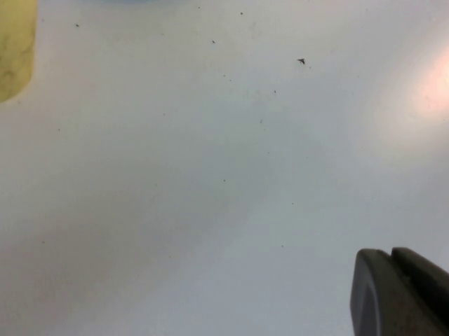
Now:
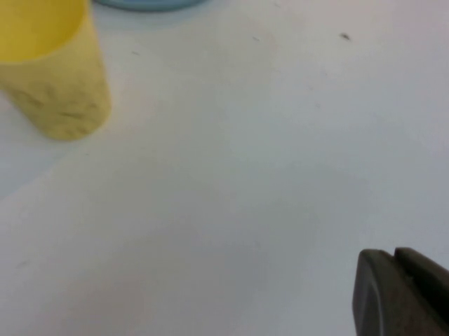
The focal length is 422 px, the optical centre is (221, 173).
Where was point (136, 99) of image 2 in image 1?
[74, 81]
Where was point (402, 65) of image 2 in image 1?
[353, 106]
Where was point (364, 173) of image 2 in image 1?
[302, 208]
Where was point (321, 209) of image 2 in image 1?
[255, 240]
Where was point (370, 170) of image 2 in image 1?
[309, 206]
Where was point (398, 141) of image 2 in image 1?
[338, 182]
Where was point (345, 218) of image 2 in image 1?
[277, 253]
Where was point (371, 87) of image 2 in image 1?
[321, 122]
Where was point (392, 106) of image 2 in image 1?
[338, 145]
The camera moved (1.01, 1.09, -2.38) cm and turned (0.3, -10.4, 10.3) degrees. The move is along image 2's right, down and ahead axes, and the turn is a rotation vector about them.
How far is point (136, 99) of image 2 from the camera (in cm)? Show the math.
Same point in image 1: (74, 81)
Lens distortion: small
Without the rotation = (74, 81) rotated by (-0.3, 10.4, -10.3) degrees = (142, 107)
Disparity in y = 107 − 99 = 8 px, too small to triangulate
Depth ≈ 32.8 cm
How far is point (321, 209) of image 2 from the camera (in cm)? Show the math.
Same point in image 1: (255, 240)
Lens distortion: small
Without the rotation = (255, 240) rotated by (-0.3, 10.4, -10.3) degrees = (346, 230)
Disparity in x = 346 − 321 = 25 px
Pixels from centre = 346 − 221 = 125 px
Depth = (focal length × move right − pixels from centre × move ahead) / disparity = (422 × 1.01 − 125 × (-2.38)) / 25 = (426.22 − (-297.5)) / 25 = 723.72 / 25 = 28.9 cm
